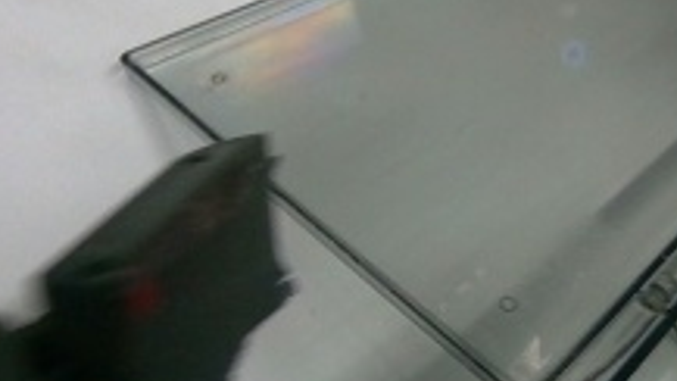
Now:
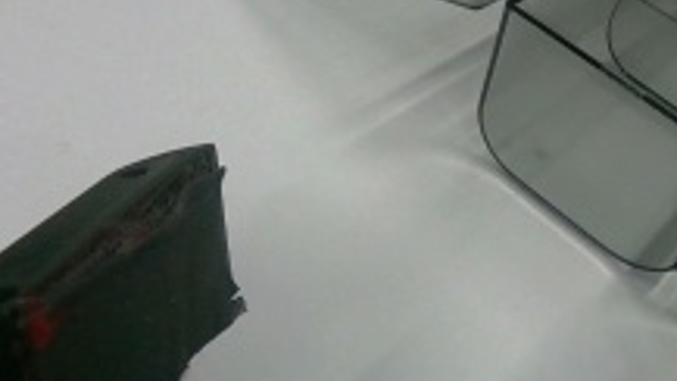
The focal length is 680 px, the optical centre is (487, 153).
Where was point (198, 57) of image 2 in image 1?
hidden
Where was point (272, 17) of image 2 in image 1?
hidden
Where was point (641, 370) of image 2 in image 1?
out of view
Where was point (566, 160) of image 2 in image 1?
out of view
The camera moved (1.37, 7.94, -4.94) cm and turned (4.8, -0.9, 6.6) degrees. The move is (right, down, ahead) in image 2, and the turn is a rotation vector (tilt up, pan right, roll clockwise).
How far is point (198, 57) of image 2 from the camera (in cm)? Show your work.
Same point in image 1: hidden, so can't triangulate
Depth by eye ≈ 17.4 cm
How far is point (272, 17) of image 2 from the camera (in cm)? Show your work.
Same point in image 1: hidden, so can't triangulate
Depth by eye ≈ 19.1 cm
